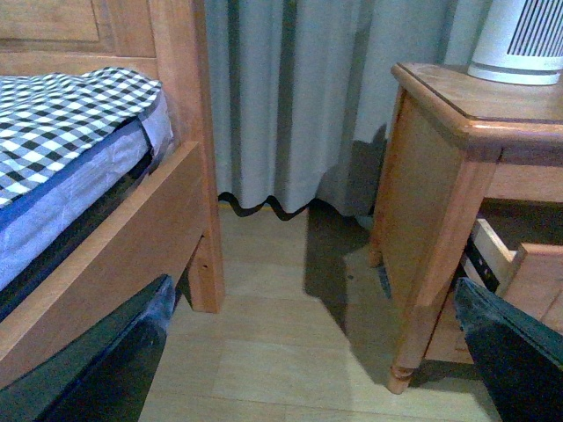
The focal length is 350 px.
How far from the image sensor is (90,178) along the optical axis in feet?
1.067

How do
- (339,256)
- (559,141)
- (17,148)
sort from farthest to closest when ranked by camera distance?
(339,256)
(559,141)
(17,148)

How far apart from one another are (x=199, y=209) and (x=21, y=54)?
0.329m

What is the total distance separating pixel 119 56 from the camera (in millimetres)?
476

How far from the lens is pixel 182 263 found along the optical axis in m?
0.489

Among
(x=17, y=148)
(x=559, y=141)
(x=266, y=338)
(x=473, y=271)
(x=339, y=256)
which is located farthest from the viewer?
(x=339, y=256)

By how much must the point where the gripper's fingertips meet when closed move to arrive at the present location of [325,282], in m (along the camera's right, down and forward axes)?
(0.096, 0.139, 0.743)

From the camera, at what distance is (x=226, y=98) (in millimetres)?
899

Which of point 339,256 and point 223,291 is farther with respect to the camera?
point 339,256

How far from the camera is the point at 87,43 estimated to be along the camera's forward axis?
1.549ft

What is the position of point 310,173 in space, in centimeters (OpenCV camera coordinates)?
(8.2, -12.1, 100.2)

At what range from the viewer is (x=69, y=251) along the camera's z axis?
30.2cm

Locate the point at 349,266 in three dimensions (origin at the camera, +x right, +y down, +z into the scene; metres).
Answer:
(0.176, 0.131, 0.904)

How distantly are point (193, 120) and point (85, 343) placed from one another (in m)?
0.478

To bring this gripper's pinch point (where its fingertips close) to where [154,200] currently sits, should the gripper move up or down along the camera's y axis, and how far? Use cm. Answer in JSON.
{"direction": "up", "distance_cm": 3.9}

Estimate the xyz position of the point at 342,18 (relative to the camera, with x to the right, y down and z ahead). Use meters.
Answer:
(0.142, -0.455, 0.804)

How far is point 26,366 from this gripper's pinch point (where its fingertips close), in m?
0.216

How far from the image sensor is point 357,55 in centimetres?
83.3

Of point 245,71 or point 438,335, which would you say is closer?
point 438,335

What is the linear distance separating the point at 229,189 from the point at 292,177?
0.211m

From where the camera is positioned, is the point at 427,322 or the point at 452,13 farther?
the point at 452,13

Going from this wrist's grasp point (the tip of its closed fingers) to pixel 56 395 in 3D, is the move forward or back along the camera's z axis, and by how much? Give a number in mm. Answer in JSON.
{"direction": "back", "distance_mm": 43}

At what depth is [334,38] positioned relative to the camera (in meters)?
0.812

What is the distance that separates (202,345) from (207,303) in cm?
8.3

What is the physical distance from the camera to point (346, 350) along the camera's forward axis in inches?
26.63

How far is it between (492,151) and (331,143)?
0.619 meters

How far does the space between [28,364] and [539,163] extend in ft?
1.578
